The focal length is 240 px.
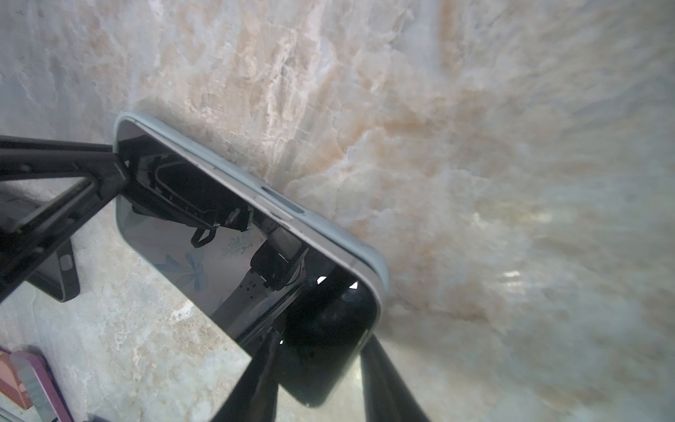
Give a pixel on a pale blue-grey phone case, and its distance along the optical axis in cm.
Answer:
[376, 266], 9.2 cm

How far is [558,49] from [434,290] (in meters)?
0.076

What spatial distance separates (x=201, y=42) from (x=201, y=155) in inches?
1.79

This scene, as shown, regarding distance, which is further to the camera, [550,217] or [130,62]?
[130,62]

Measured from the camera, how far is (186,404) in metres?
0.176

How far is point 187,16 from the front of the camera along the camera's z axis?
0.103 metres

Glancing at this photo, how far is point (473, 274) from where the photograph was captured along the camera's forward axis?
0.271 feet

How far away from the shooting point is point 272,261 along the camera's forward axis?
10.2 cm

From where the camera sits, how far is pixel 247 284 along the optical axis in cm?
11.0

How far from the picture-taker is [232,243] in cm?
10.9

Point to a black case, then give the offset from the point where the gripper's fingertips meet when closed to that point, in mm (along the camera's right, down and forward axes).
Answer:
[62,272], offset (-204, -6, 93)

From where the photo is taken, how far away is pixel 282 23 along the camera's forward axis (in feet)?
0.290

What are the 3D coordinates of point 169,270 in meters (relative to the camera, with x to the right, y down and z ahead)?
(-0.084, 0.031, 0.133)

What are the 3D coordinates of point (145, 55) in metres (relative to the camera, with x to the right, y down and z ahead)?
(-0.086, -0.073, 0.117)

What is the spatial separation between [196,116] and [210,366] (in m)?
0.143

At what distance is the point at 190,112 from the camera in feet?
0.375

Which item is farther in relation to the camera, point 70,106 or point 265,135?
point 70,106

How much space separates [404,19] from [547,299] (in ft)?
0.312

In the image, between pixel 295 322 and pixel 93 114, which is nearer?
pixel 295 322
